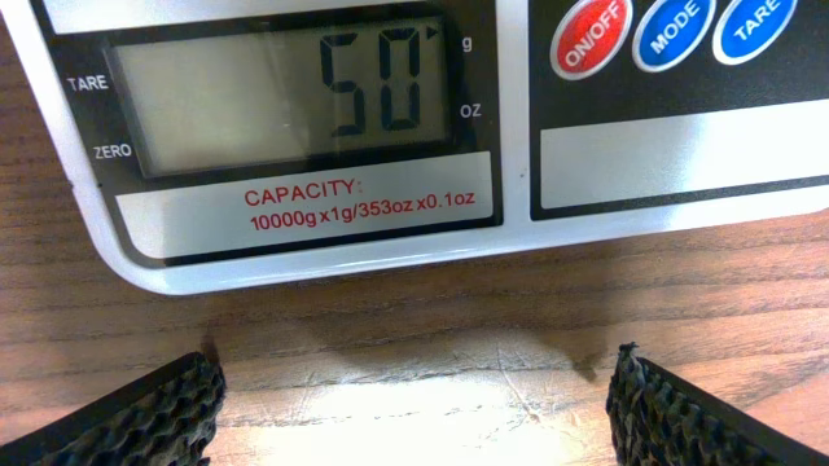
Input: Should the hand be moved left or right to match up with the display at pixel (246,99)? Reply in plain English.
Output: Aligning the TCP with the display at pixel (246,99) requires a shift to the left.
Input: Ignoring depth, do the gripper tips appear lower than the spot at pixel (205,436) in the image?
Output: No.
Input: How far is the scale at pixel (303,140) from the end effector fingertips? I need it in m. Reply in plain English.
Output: The Euclidean distance from the gripper fingertips to the scale is 0.058 m.
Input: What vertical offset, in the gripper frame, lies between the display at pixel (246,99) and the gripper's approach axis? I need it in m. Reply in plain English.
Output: The up/down offset of the display at pixel (246,99) from the tool axis, in the tool frame, is 0.062 m up.
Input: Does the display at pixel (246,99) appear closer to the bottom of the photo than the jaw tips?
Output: No.
